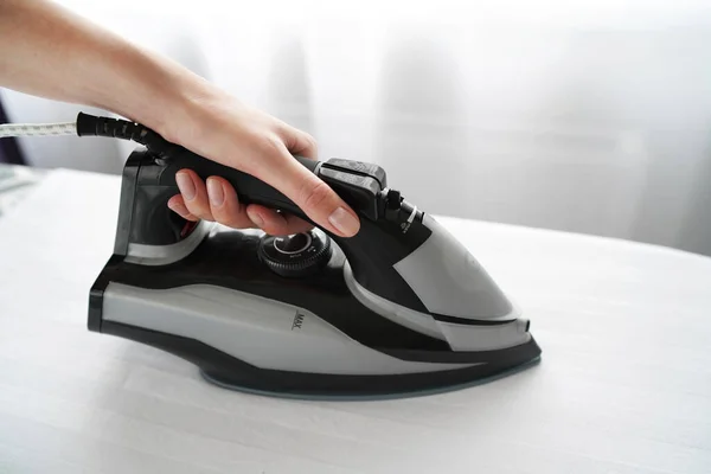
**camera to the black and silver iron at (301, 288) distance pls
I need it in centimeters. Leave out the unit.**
60.4

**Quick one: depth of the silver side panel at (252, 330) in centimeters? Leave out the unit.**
59.5

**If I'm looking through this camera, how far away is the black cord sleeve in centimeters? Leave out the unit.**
59.4

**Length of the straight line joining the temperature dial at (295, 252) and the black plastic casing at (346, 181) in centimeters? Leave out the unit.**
7.8

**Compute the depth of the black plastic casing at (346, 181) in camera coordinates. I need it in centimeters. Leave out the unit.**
56.2

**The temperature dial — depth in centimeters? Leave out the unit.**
61.8

